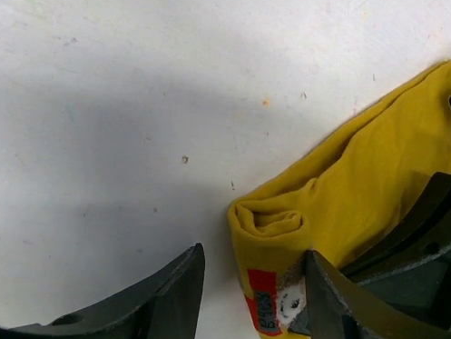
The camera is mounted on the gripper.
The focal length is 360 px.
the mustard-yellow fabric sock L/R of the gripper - Right
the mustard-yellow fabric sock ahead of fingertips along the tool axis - 4 centimeters
